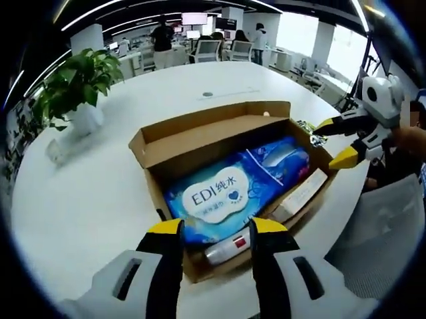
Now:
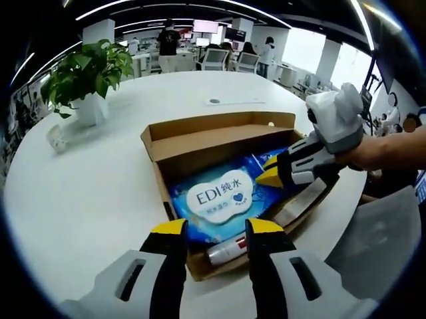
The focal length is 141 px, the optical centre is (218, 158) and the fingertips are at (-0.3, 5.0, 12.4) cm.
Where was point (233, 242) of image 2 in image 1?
[231, 241]
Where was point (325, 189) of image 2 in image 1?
[325, 181]
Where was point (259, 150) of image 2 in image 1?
[254, 144]
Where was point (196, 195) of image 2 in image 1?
[191, 196]
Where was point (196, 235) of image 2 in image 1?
[193, 236]
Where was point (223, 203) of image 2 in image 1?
[219, 203]
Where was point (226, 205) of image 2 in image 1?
[222, 204]
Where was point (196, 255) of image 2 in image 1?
[194, 256]
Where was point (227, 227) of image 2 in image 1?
[223, 226]
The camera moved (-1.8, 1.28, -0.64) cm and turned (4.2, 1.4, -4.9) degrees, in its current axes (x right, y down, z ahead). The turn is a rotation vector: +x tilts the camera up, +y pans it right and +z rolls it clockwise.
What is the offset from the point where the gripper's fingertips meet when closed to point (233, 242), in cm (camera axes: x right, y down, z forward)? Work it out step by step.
Same point in image 1: (231, 241)
Lens distortion: noticeable, but triangulation still works here
Without the rotation = (231, 241) rotated by (-4.2, -1.4, 4.9) degrees = (220, 256)
Shift in y = 256 − 242 = 14 px
Pixels from centre = 256 − 158 = 98 px
Depth = (focal length × move down − pixels from centre × move ahead) / shift = (141 × 1.28 − 98 × (-0.64)) / 14 = (180.48 − (-62.72)) / 14 = 243.2 / 14 = 17.4 cm
Right of the camera ≈ 2.2 cm
Down from the camera ≈ 11.9 cm
From the fingertips = (right, down, depth) − fingertips = (2.2, 11.9, 17.4) − (-0.3, 5.0, 12.4) = (2.5, 6.9, 5.0) cm
Between the fingers? no
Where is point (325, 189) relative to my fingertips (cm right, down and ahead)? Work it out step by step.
Same point in image 1: (325, 181)
Lens distortion: too large to triangulate
Depth by eye ≈ 20.5 cm
Right of the camera ≈ 20.2 cm
Down from the camera ≈ 5.9 cm
From the fingertips = (right, down, depth) − fingertips = (20.2, 5.9, 20.5) − (-0.3, 5.0, 12.4) = (20.5, 0.9, 8.1) cm
Between the fingers? no
